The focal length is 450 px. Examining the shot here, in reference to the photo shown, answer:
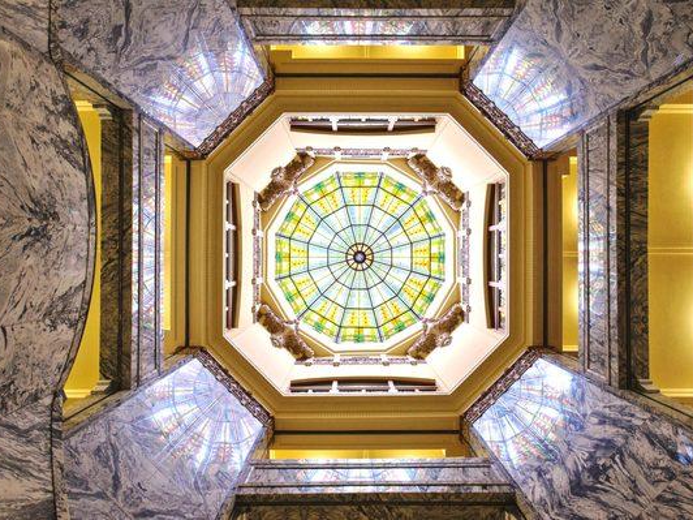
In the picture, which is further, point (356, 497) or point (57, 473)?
point (356, 497)

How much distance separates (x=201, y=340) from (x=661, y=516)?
25.7 feet

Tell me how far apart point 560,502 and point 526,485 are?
33.4 inches

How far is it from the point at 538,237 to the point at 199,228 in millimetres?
6923

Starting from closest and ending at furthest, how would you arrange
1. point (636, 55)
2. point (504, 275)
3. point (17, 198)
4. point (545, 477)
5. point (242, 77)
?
1. point (17, 198)
2. point (636, 55)
3. point (545, 477)
4. point (242, 77)
5. point (504, 275)

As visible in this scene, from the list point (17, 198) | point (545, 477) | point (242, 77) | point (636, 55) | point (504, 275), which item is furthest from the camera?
point (504, 275)

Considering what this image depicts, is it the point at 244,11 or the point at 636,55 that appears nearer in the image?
the point at 636,55

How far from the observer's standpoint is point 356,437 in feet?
32.9

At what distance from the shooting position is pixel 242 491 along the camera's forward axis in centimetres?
747

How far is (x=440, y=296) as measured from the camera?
559 inches

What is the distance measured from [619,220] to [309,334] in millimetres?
9978

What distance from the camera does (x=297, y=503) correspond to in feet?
24.6

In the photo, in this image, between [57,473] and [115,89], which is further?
[115,89]

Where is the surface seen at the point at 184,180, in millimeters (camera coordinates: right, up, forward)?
(-3230, 1586, 9089)

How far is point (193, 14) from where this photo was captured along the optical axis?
20.4 feet

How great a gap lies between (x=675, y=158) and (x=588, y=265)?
3606 mm

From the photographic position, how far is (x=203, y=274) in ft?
30.6

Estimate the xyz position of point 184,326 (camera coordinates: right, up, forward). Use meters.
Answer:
(-3.27, -1.34, 9.19)

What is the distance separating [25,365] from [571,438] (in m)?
6.80

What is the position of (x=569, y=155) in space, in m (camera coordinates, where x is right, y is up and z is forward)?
(4.38, 2.04, 8.80)

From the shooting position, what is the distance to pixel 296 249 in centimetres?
1560

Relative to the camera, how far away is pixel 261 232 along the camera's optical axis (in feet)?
42.2

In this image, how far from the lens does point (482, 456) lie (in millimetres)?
8503
